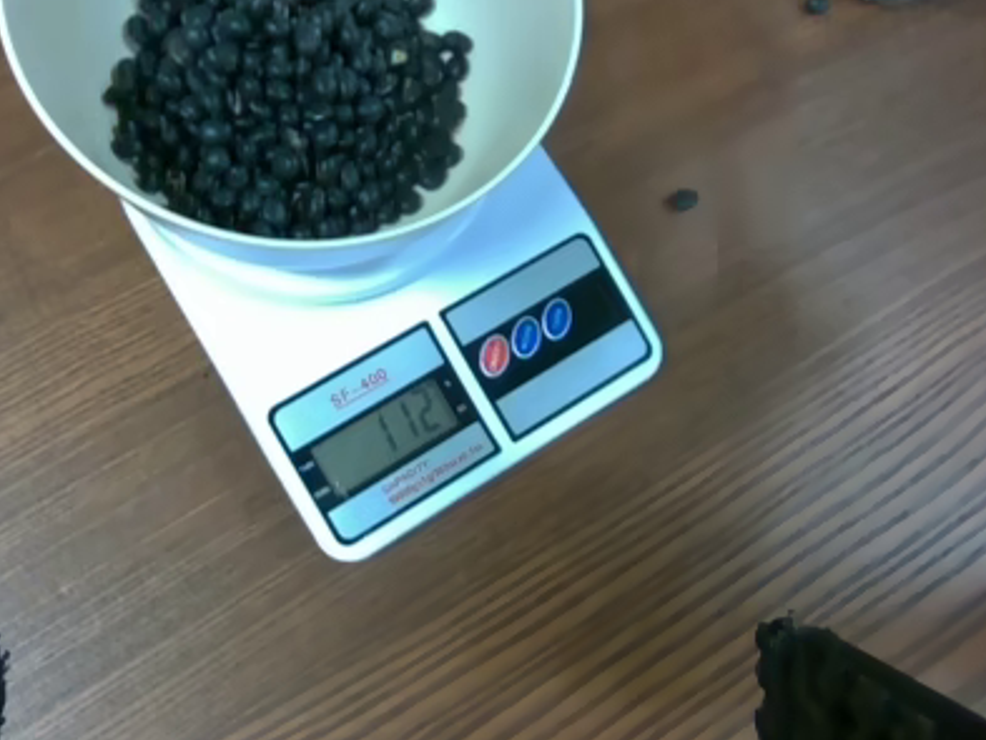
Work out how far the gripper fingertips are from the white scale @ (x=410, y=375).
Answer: 20.3 cm
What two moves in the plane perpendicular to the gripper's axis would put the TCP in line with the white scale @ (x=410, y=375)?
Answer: 0.4 cm to the right, 5.9 cm down
